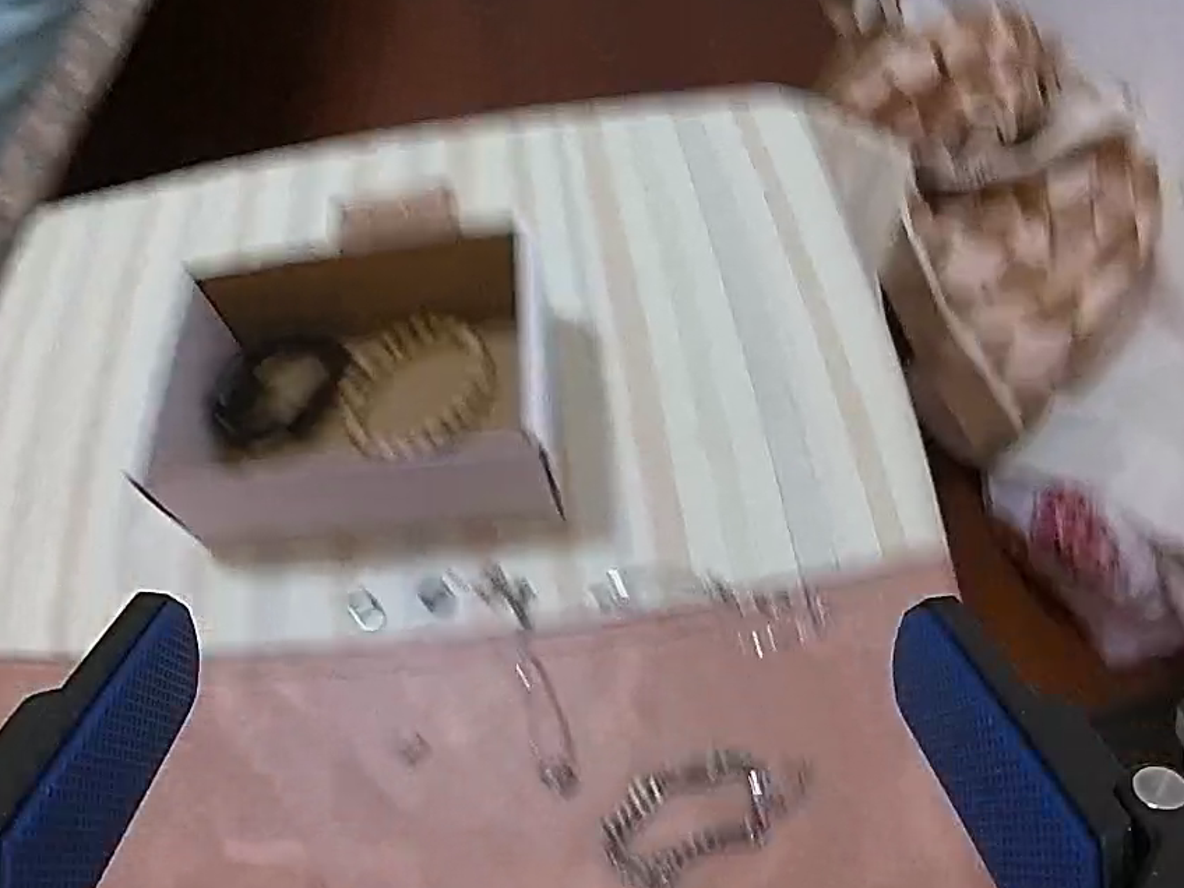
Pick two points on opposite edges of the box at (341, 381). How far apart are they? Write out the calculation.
Physical span: about 13.6 cm
Endpoints: (332, 254), (353, 535)
Span in the image = sqrt((353 - 332)^2 + (535 - 254)^2) = 282 px
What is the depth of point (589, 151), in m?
0.515
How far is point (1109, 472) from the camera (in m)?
0.593
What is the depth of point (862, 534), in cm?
35.4
